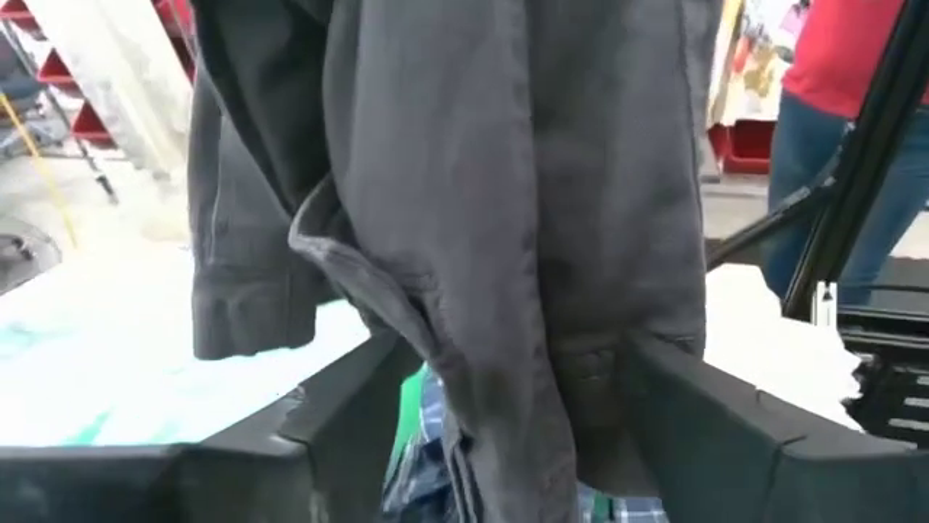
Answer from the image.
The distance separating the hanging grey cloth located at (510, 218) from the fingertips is 3.2cm.
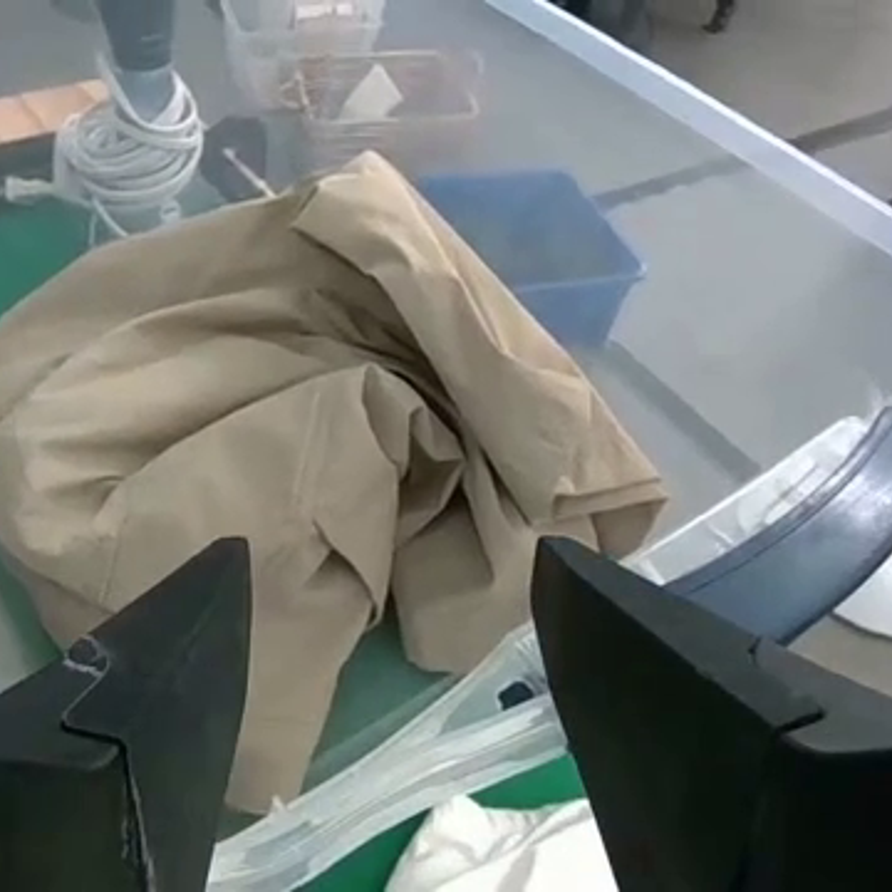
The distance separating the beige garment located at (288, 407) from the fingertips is 22.9cm.
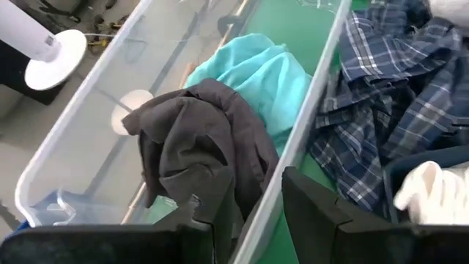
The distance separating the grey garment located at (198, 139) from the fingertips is 20.5cm.
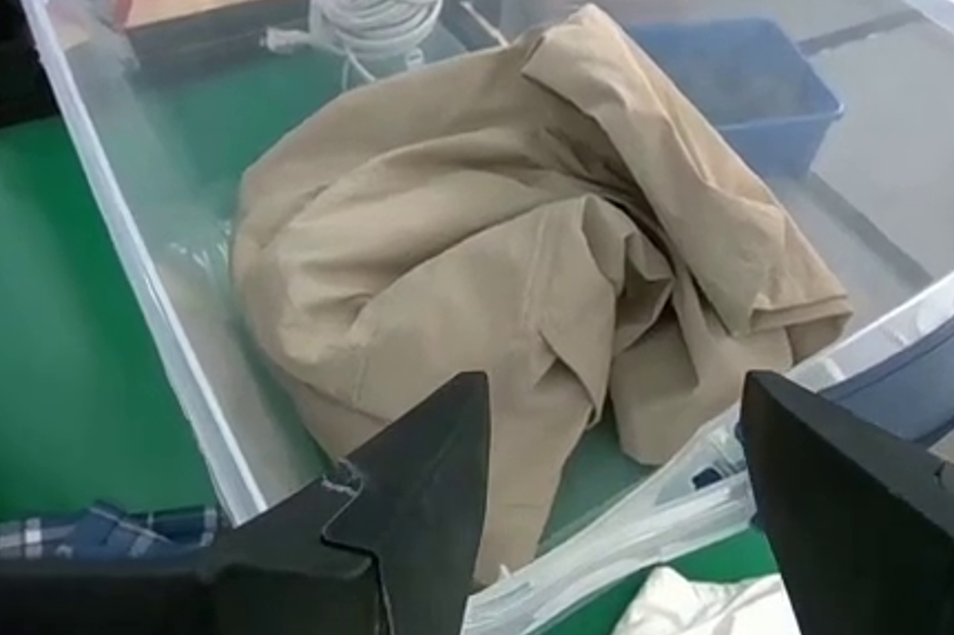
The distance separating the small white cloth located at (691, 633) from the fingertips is 29.2cm.
